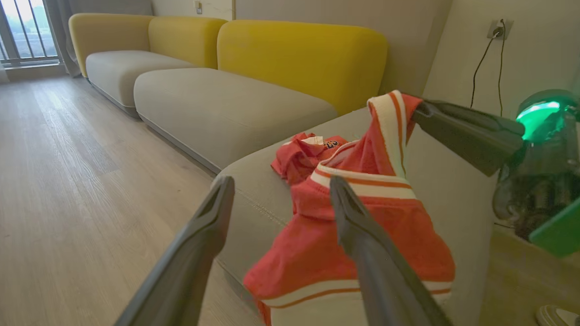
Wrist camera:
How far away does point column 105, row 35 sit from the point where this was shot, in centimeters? 209.6cm.
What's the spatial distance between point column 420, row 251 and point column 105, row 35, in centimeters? 291.6cm.
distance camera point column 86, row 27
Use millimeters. 2006mm.
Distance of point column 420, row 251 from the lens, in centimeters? 14.7cm.
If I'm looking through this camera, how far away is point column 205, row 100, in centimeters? 99.3cm.
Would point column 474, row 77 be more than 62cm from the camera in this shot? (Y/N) Y.
